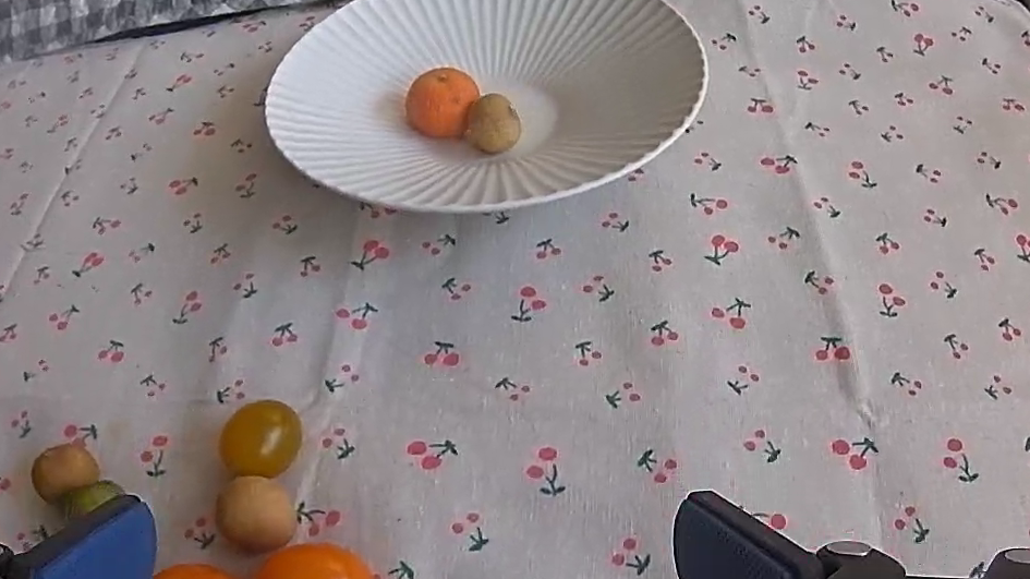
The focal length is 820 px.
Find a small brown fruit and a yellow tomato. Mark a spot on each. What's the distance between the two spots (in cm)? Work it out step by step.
Small brown fruit: pixel (492, 123), depth: about 37.7 cm
Yellow tomato: pixel (258, 436), depth: about 28.6 cm
Offset across the image: about 16.2 cm
Depth offset = 37.7 - 28.6 = 9.1 cm
Straight-line distance = sqrt(offset across the image^2 + depth offset^2) = sqrt(16.2^2 + 9.1^2) = 18.6 cm
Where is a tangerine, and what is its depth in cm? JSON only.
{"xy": [441, 99], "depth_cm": 38.4}
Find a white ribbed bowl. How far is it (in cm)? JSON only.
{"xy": [589, 32], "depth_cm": 41.3}
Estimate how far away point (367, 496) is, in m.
0.283
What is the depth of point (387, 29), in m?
0.438
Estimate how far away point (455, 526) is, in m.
0.270
